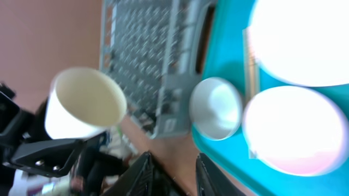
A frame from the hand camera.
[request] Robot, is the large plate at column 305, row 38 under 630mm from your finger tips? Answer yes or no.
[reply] yes
